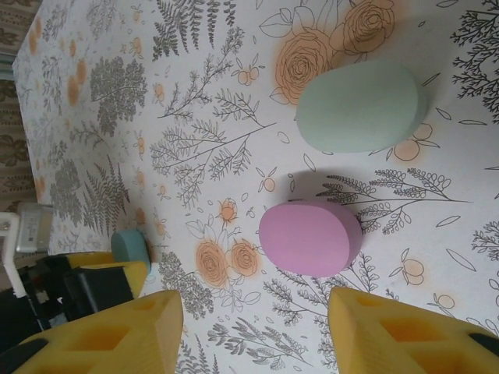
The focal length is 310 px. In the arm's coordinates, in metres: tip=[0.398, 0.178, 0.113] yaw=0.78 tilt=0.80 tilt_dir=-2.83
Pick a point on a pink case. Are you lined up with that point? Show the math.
Pink case: pixel (310, 237)
Where the gripper would land if lowered vertically: (375, 236)
Error right in the picture ≈ -0.025 m
Error up in the picture ≈ 0.001 m
Picture right, in the arm's axes = (cos(yaw), sin(yaw)) = (cos(0.78), sin(0.78)) = (0.711, 0.703)
Picture up, in the arm's axes = (-sin(yaw), cos(yaw)) = (-0.703, 0.711)
Move = error right · picture right + error up · picture up = -0.025 · (0.711, 0.703) + 0.001 · (-0.703, 0.711) = (-0.018, -0.017) m
New position = tip + move = (0.398, 0.178) + (-0.018, -0.017) = (0.380, 0.161) m
Length of the move = √((-0.018)² + (-0.017)²) = 0.025 m
Lined up (within 0.02 m)? 0.025 ≥ 0.02, so no
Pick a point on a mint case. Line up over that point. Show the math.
Mint case: pixel (358, 105)
Where the gripper would land if lowered vertically: (375, 236)
Error right in the picture ≈ 0.000 m
Error up in the picture ≈ 0.067 m
Picture right, in the arm's axes = (cos(yaw), sin(yaw)) = (cos(0.78), sin(0.78)) = (0.711, 0.703)
Picture up, in the arm's axes = (-sin(yaw), cos(yaw)) = (-0.703, 0.711)
Move = error right · picture right + error up · picture up = 0.000 · (0.711, 0.703) + 0.067 · (-0.703, 0.711) = (-0.047, 0.048) m
New position = tip + move = (0.398, 0.178) + (-0.047, 0.048) = (0.351, 0.226) m
Length of the move = √((-0.047)² + 0.048²) = 0.067 m
Lined up already (within 0.02 m)? 0.067 ≥ 0.02, so no
